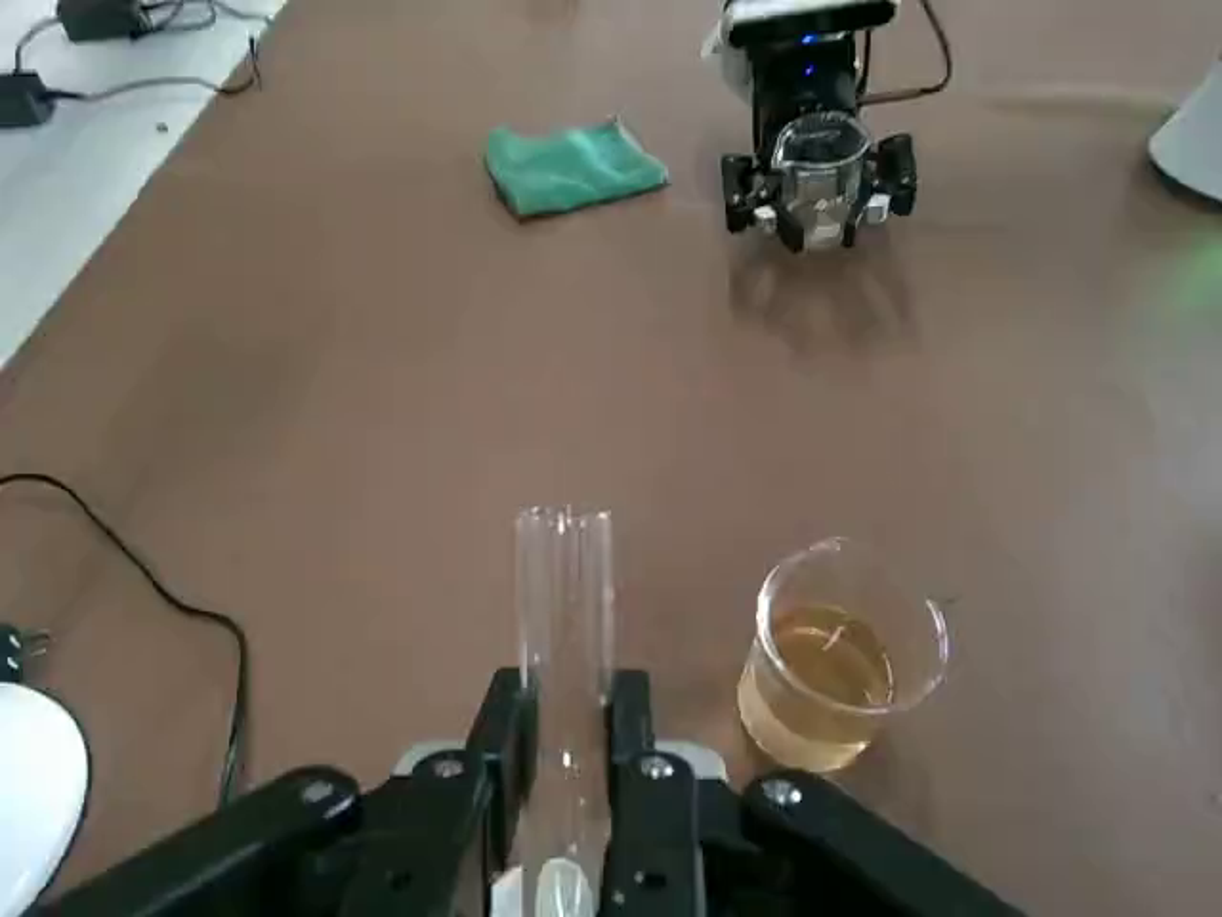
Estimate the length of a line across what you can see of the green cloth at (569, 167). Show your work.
Real size: about 15.4 cm
Edges: (492, 174), (660, 160)
Apparent size = sqrt((660 - 492)^2 + (174 - 160)^2) = 169 px
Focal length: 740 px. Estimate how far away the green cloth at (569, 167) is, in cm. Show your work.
Depth = focal length * real size / apparent size = 740 * 15.4 / 169 = 67.4 cm
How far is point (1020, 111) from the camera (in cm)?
75.5
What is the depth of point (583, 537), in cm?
13.5
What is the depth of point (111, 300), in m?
0.57
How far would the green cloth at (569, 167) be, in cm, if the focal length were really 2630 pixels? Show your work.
Depth = focal length * real size / apparent size = 2630 * 15.4 / 169 = 239.7 cm
